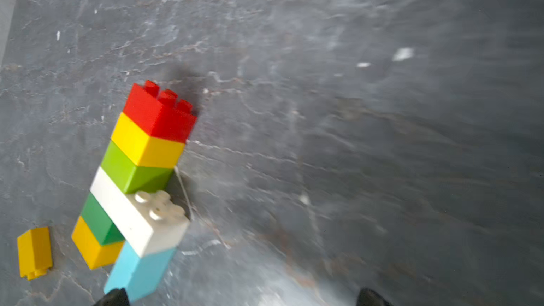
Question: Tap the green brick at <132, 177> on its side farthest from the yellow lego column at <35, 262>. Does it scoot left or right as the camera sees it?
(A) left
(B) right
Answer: (A) left

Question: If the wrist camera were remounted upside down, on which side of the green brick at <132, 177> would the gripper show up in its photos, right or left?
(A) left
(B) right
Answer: (A) left

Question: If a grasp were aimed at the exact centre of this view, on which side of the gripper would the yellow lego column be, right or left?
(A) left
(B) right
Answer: (A) left

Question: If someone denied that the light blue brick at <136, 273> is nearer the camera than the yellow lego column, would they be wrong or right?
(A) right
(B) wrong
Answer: (B) wrong

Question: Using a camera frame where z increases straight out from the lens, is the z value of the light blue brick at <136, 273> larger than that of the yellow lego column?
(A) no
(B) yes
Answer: (A) no

